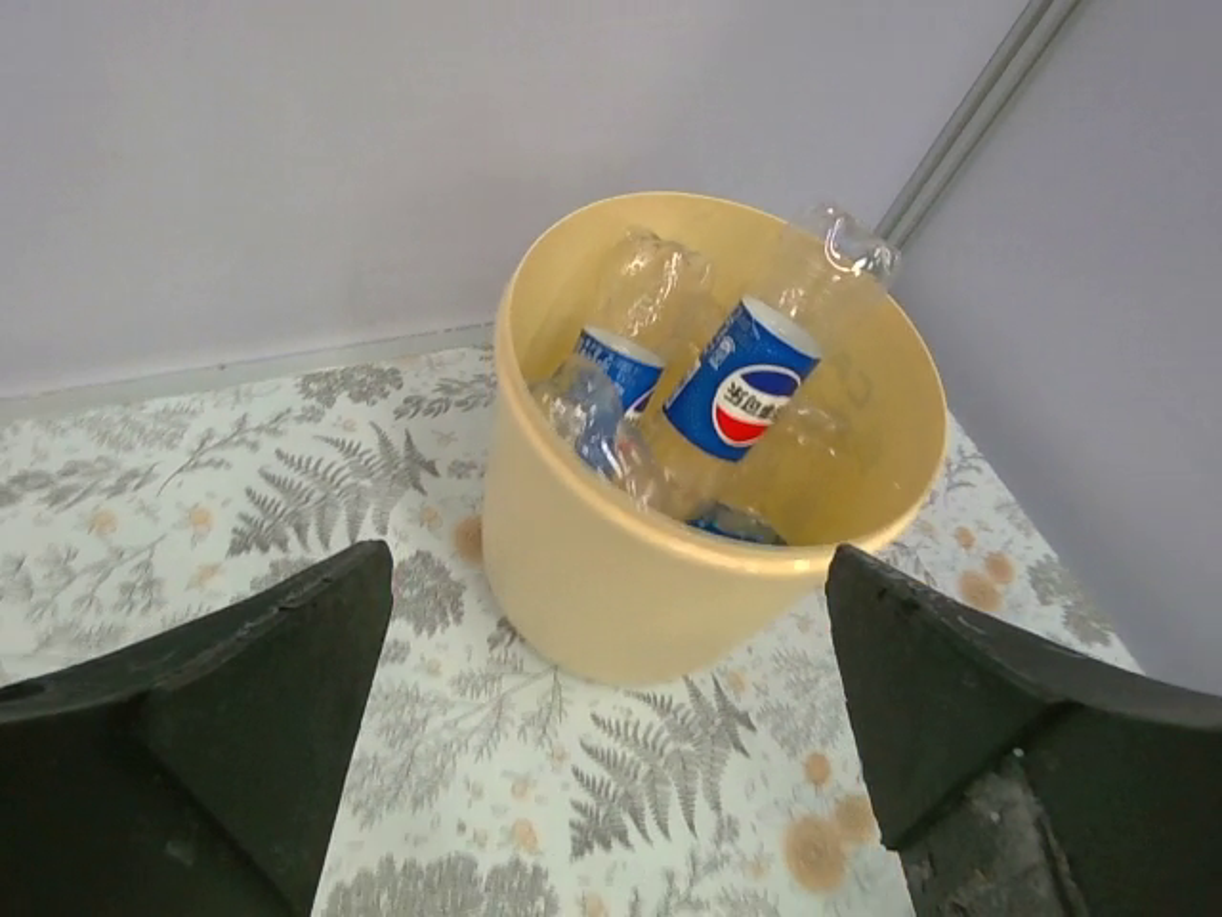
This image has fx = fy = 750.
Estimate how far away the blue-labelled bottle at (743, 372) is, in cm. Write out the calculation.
Real span: about 16.7 cm
Endpoints: (666, 469), (860, 226)
Span in the image = sqrt((860 - 666)^2 + (469 - 226)^2) = 311 px
Distance from the camera = focal length * real span / span in the image = 750 * 16.7 / 311 = 40.3 cm
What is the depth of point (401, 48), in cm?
43.6
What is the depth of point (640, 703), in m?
0.516
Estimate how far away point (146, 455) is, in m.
0.521
